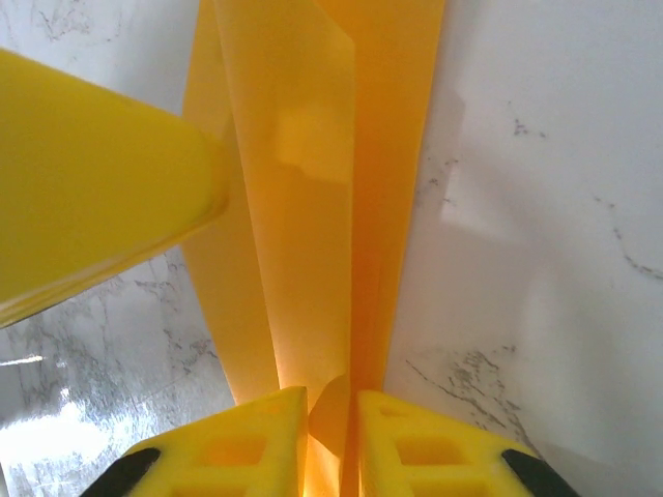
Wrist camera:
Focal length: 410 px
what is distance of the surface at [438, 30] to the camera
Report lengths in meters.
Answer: About 0.087 meters.
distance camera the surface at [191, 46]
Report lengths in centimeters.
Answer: About 14.6 centimeters.
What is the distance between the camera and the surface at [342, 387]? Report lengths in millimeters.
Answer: About 94 millimeters.
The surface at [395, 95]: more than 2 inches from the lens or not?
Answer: Yep.
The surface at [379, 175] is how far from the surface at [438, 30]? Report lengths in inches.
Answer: About 1.3 inches.
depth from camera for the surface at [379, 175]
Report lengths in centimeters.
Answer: About 9.2 centimeters.
